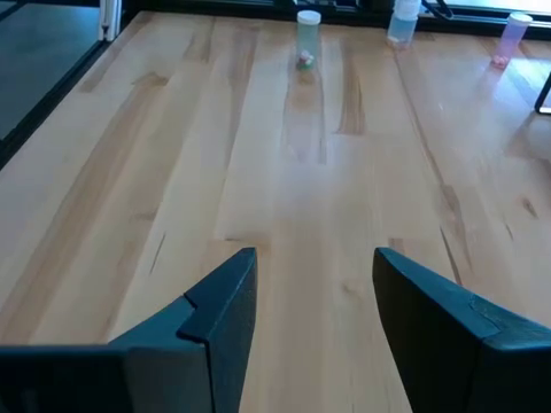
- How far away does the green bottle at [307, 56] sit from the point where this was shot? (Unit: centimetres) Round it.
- Approximately 45 centimetres.
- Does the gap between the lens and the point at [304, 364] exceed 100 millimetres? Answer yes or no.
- Yes
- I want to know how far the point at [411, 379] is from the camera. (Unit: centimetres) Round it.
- Approximately 8 centimetres.
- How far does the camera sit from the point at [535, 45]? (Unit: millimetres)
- It's 535 millimetres away.
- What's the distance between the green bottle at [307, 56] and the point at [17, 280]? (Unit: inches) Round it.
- That's roughly 15 inches.
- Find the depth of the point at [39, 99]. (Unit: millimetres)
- About 388 millimetres from the camera.
